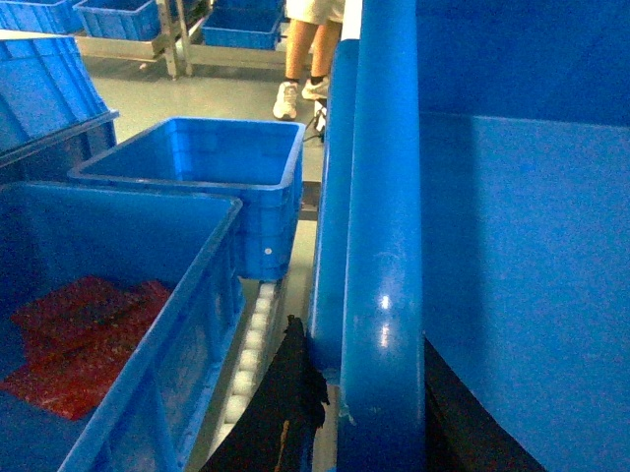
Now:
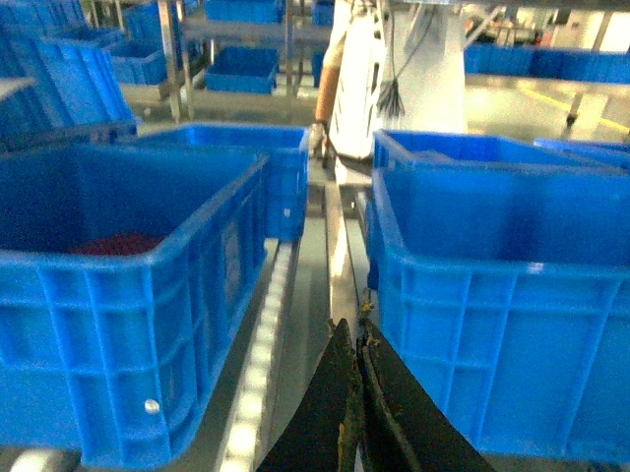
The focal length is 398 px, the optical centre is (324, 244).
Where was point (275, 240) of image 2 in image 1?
[255, 281]
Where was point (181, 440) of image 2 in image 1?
out of view
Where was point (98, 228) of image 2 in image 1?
[60, 273]
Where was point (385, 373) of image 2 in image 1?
on the gripper
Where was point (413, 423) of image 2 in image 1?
on the gripper
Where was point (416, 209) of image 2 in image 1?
hidden
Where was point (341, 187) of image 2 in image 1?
hidden
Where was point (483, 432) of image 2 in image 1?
out of view
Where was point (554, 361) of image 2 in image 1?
out of view
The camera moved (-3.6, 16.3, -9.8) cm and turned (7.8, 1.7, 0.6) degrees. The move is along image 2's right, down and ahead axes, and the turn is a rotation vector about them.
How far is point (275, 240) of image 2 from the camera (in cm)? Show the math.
Match in image 1: (255, 281)
Lens distortion: small
With the camera's turn undone = (255, 281) rotated by (-7.8, -1.7, -0.6) degrees = (242, 338)
Disparity in y = 338 - 240 = 98 px
Pixels from centre = 338 - 244 = 94 px
Depth = (focal length × move down - pixels from centre × move ahead) / disparity = (398 × 16.3 - 94 × (-9.8)) / 98 = (6487.4 - (-921.2)) / 98 = 7408.6 / 98 = 75.6 cm
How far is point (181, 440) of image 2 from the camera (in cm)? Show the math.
Match in image 1: out of view, so can't triangulate
Depth by eye ≈ 30.3 cm
